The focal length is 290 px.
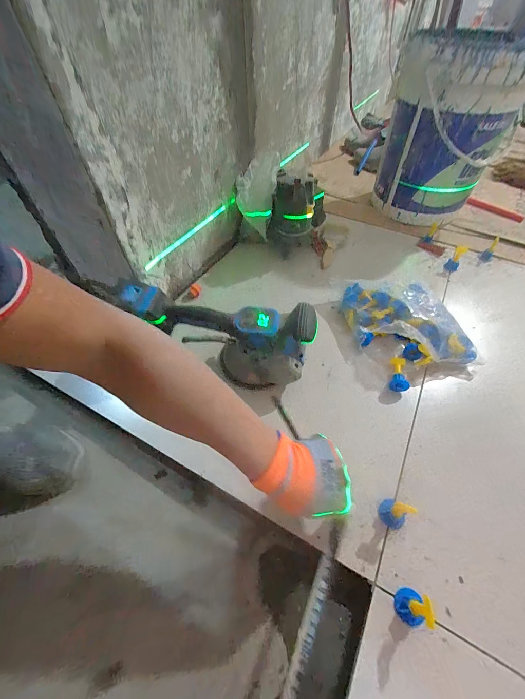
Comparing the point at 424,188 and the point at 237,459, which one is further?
the point at 424,188

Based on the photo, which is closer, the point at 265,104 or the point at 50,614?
the point at 50,614

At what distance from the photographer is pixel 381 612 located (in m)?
0.330

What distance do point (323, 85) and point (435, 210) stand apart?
0.574m

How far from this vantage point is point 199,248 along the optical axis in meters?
0.652

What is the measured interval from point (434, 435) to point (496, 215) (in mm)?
711

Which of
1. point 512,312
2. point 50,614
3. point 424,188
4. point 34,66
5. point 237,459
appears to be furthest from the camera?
point 424,188

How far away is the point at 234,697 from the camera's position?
31.1 cm

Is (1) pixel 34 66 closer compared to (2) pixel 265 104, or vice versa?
(1) pixel 34 66

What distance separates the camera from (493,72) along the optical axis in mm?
513

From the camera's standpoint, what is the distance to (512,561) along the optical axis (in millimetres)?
350

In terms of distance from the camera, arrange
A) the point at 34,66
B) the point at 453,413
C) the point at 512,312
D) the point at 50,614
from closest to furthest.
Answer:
the point at 34,66 < the point at 50,614 < the point at 453,413 < the point at 512,312

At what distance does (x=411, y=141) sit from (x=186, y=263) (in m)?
0.621

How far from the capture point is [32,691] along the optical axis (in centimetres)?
31.5

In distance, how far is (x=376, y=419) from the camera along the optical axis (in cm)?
47.1

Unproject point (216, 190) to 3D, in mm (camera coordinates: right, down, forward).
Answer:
(-100, -348, 628)

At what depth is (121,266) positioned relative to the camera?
51.9 cm

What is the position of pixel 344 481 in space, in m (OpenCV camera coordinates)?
(0.089, 0.144, 0.313)

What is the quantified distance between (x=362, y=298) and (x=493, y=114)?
447 millimetres

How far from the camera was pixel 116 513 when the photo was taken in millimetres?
426

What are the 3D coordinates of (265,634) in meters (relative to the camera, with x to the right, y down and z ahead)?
(0.004, 0.329, 0.333)

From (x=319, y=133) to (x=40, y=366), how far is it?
1.116 meters

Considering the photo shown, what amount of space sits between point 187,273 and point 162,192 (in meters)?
0.168
